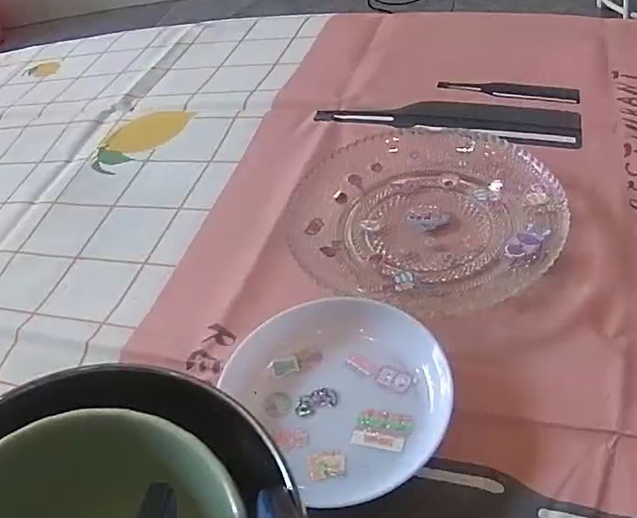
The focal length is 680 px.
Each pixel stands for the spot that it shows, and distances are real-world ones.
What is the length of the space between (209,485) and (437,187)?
271 millimetres

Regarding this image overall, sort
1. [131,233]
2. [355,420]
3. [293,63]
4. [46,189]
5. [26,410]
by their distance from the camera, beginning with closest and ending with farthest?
[26,410] < [355,420] < [131,233] < [46,189] < [293,63]

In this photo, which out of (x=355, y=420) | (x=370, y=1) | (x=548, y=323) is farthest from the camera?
(x=370, y=1)

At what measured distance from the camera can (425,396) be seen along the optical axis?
10.87 inches

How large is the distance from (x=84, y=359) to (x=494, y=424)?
0.201 metres

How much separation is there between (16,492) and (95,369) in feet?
0.132

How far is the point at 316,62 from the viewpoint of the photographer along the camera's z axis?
1.729ft

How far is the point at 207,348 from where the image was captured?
325mm

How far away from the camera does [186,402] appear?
0.167 m

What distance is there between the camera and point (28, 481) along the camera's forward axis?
0.533 feet

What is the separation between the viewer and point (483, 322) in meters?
0.312

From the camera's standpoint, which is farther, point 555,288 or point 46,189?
point 46,189

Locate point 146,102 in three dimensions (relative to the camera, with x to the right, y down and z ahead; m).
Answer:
(-0.132, -0.125, 0.524)

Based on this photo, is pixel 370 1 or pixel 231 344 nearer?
pixel 231 344

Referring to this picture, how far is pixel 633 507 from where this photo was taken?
0.233 meters

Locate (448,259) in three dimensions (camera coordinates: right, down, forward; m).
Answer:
(0.065, 0.000, 0.343)

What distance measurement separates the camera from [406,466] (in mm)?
251

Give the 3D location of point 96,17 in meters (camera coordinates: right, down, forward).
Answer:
(-0.632, -0.729, 1.888)

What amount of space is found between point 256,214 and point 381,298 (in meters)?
0.104

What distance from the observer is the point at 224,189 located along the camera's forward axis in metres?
0.422

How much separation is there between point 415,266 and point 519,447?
0.113 m

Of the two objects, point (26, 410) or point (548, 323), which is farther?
point (548, 323)
